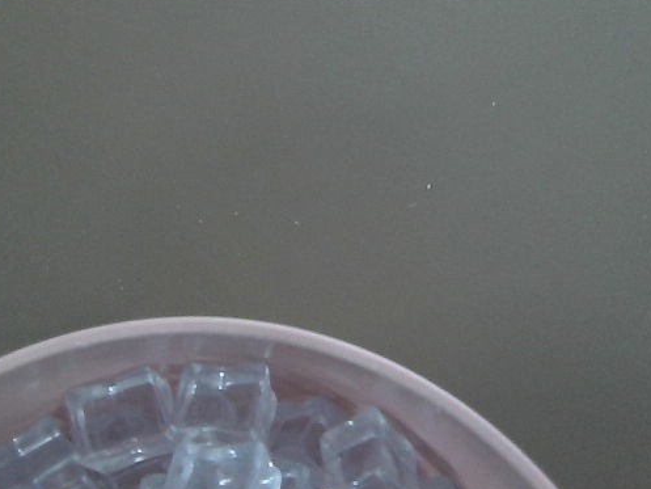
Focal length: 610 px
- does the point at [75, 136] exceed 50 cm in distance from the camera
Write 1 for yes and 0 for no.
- 0
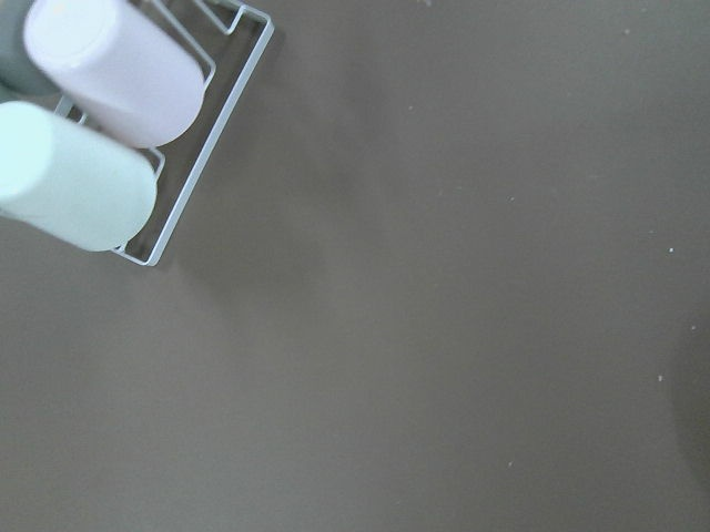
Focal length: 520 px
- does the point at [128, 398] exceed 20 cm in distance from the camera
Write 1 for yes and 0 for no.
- 1
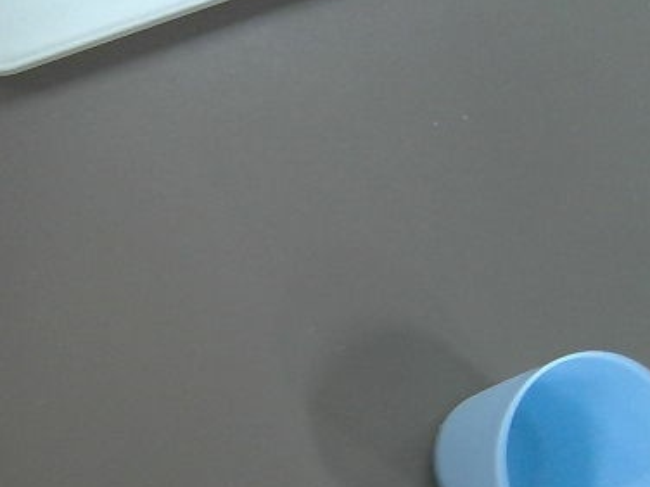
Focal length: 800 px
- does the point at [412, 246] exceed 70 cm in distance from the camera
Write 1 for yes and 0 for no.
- 0
